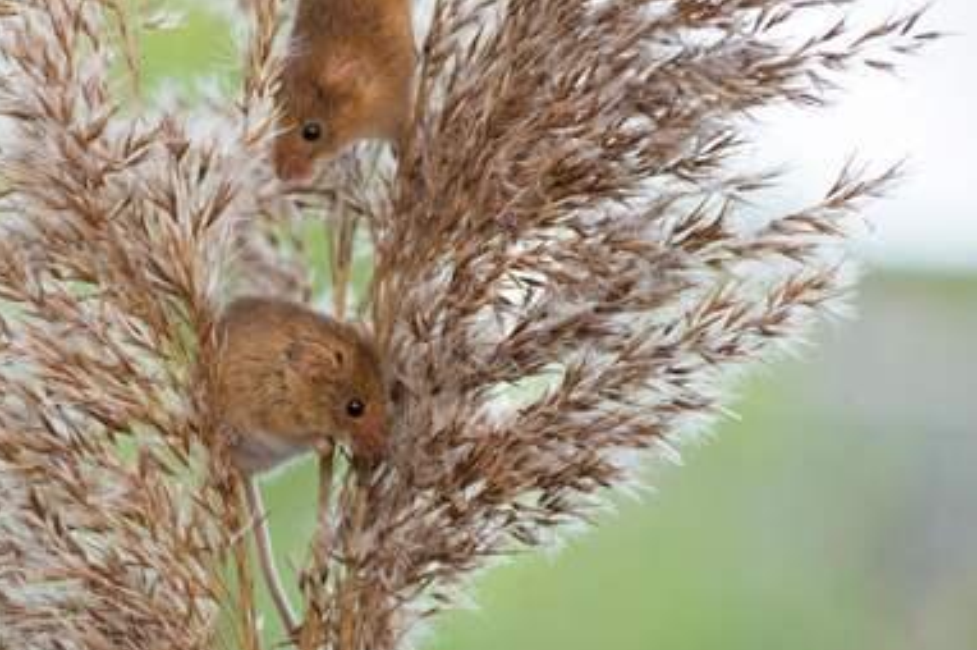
how far the surface at <469, 551> from the harvest mouse at <292, 400>
A: 0.076 meters
B: 0.022 meters
C: 0.051 meters
D: 0.034 meters
-> C
What is the true 3D distance from the surface at <725, 106> to the surface at <842, 203>?
A: 0.056 meters
B: 0.092 meters
C: 0.034 meters
D: 0.150 meters
-> C
From where this photo was taken, how far away is the harvest mouse at <292, 400>?
A: 0.609 meters
B: 0.130 meters
C: 0.282 meters
D: 1.318 meters
-> A
how far away is the surface at <725, 106> from the camera in this shot
A: 0.278 meters
B: 0.584 meters
C: 0.132 meters
-> B
From where this photo was taken, how far away is the surface at <420, 226>?
A: 0.594 meters
B: 0.204 meters
C: 0.119 meters
D: 0.348 meters
-> A
